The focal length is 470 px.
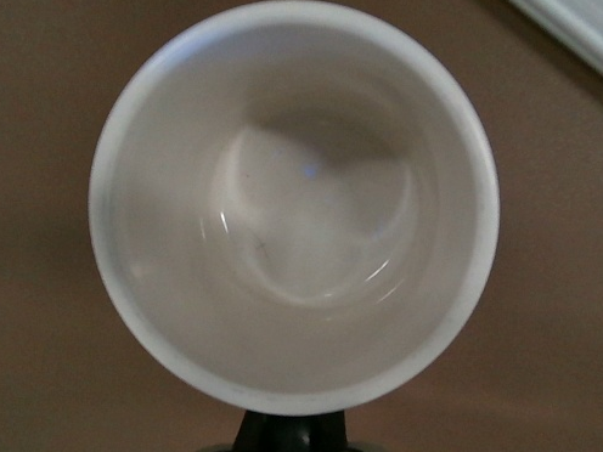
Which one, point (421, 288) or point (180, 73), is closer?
point (180, 73)

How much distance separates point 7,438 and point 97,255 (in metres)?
0.19

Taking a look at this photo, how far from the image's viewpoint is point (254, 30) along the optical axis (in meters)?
0.11

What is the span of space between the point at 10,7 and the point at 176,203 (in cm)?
15.3

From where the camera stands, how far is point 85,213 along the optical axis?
0.738ft

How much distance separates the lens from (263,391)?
11.0cm

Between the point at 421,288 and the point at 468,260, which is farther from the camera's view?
the point at 421,288

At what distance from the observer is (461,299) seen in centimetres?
10.9

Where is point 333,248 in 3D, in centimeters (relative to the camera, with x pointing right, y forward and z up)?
(1.2, 17.7, -0.9)

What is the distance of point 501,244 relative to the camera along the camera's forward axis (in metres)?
0.21

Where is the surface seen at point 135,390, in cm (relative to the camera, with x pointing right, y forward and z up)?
(-8.0, 22.6, -7.9)

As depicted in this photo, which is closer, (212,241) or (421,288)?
(421,288)

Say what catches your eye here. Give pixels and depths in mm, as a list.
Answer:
- mug [296, 207]: 177 mm

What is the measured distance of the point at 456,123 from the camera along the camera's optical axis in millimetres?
109

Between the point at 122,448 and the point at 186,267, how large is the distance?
0.14 m

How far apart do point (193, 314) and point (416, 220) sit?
8.5cm

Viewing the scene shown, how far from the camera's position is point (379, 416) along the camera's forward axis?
219 millimetres

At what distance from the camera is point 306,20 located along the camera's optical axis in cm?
10.6
